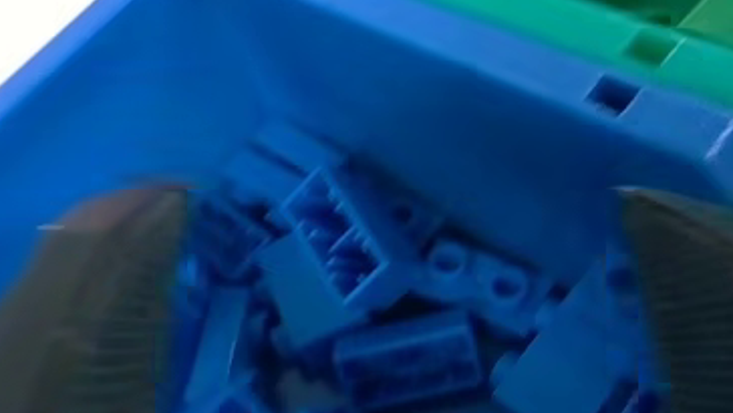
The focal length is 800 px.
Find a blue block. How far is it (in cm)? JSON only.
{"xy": [413, 359], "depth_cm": 19.2}
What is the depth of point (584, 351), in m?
0.168
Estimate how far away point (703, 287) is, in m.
0.079
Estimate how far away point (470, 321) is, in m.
0.193
